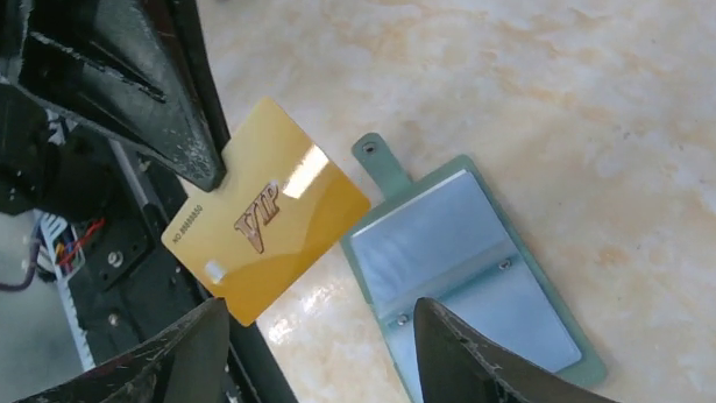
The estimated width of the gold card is 1.8 inches.
